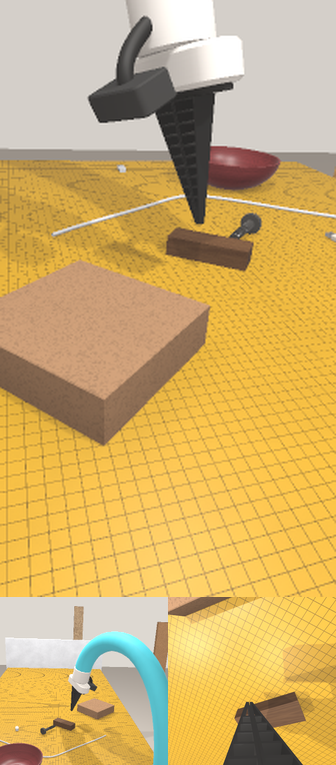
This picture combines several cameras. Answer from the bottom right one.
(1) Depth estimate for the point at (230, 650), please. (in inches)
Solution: 6.6
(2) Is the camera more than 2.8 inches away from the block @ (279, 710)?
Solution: Yes.
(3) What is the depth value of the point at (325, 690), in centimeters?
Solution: 17.5
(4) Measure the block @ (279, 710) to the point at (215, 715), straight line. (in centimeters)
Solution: 12.1
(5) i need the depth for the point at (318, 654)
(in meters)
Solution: 0.156
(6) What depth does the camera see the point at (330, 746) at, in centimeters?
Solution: 21.3
